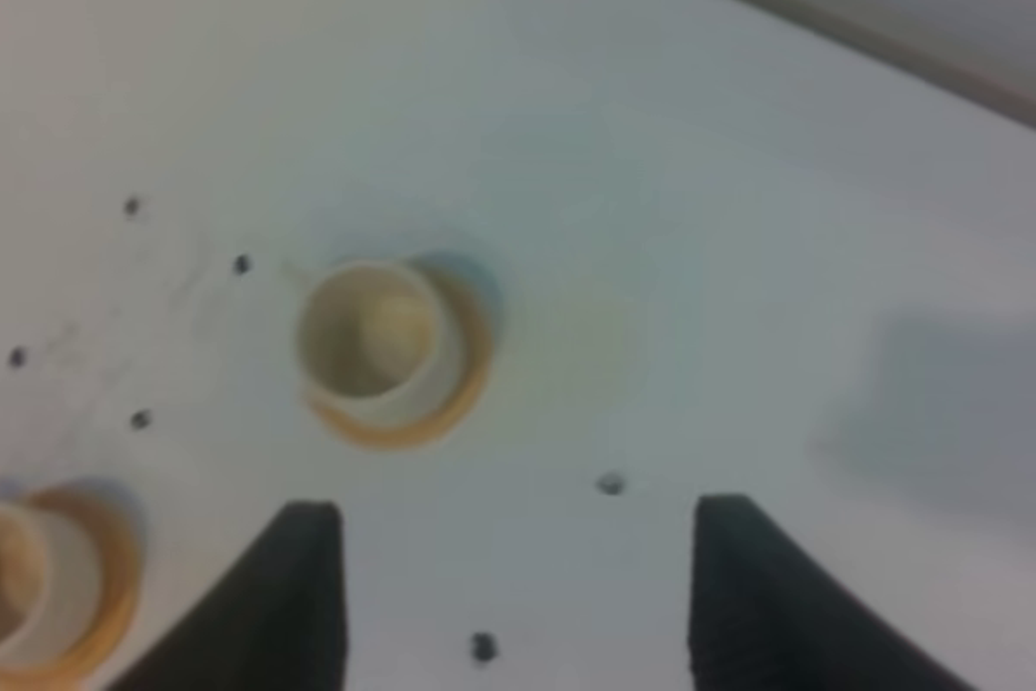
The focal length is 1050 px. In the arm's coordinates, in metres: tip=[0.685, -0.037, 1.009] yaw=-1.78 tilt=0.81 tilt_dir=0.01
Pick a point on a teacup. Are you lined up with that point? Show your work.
Teacup: pixel (373, 335)
Going straight down, the gripper lands at: (637, 651)
Offset right in the image ≈ -0.090 m
Offset up in the image ≈ 0.113 m
Image right, in the arm's axes = (cos(yaw), sin(yaw)) = (cos(-1.78), sin(-1.78)) = (-0.208, -0.978)
Image up, in the arm's axes = (-sin(yaw), cos(yaw)) = (0.978, -0.208)
Move = offset right * image right + offset up * image up = -0.090 * (-0.208, -0.978) + 0.113 * (0.978, -0.208) = (0.129, 0.065) m
Target = tip + move = (0.685, -0.037) + (0.129, 0.065) = (0.814, 0.028) m
Distance to move = sqrt(0.129^2 + 0.065^2) = 0.144 m
Lined up (within 0.02 m)? 0.144 >= 0.02, so no
